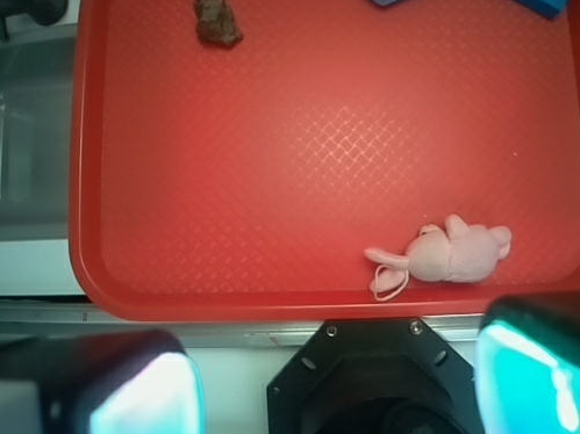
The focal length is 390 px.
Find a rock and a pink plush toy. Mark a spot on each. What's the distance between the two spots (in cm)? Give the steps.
Rock: at (216, 21), depth ≈ 26.1 cm
Pink plush toy: at (450, 254), depth ≈ 26.0 cm
Difference in the image plane ≈ 22.9 cm
Depth difference = 26.1 - 26.0 = 0.1 cm
Straight-line distance = sqrt(difference in the image plane^2 + depth difference^2) = sqrt(22.9^2 + 0.1^2) = 22.9 cm
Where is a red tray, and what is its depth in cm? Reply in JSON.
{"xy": [337, 142], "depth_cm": 28.5}
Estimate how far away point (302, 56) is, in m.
0.288
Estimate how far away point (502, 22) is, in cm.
29.2
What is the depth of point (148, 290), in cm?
27.6
